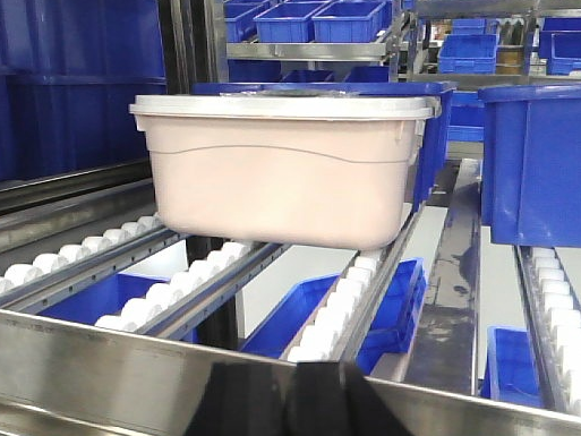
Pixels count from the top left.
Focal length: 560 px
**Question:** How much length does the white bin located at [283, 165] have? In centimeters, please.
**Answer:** 27.7 cm, roughly.

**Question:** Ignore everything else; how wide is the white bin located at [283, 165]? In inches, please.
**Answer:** Close to 5.9 in.

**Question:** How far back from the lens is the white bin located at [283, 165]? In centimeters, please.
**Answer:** Estimated at 55.0 cm.

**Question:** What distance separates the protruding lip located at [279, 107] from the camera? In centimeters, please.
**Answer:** It's about 52.0 cm away.

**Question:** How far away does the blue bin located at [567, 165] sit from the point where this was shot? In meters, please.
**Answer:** Close to 0.574 m.

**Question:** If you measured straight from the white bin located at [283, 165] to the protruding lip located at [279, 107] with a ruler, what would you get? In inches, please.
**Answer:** Roughly 2.3 in.

